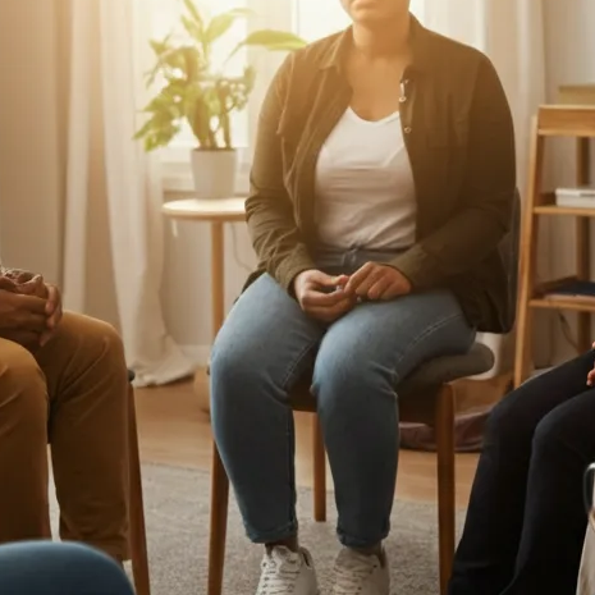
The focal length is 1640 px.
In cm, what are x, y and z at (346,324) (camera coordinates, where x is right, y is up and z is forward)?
(8, -5, 286)

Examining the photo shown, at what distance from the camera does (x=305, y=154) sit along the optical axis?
3.06 meters

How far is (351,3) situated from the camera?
3.06m

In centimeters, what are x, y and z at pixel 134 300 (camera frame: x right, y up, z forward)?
(-52, -1, 525)

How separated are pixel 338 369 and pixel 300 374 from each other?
127 mm

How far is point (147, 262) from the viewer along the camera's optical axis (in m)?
5.24

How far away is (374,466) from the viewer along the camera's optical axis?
283 centimetres

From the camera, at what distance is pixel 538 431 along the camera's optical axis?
7.85ft

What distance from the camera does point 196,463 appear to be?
420 centimetres

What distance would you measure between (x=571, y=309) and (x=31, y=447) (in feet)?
7.82

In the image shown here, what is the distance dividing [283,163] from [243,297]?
11.5 inches

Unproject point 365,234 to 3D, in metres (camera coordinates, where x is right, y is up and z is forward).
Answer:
(0.13, 0.12, 3.05)

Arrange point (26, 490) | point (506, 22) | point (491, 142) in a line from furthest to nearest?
1. point (506, 22)
2. point (491, 142)
3. point (26, 490)

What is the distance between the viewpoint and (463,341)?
2922 millimetres

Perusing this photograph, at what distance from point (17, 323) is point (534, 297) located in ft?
7.54

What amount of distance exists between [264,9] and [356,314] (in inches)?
99.2

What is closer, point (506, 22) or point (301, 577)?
point (301, 577)

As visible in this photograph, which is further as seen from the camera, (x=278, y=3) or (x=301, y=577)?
(x=278, y=3)

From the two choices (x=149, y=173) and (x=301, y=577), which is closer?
(x=301, y=577)

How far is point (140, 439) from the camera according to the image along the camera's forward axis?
14.9ft

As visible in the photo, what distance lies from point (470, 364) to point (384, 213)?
1.10 feet

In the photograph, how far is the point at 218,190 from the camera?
4823 millimetres

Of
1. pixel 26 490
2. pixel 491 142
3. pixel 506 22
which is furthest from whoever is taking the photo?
pixel 506 22
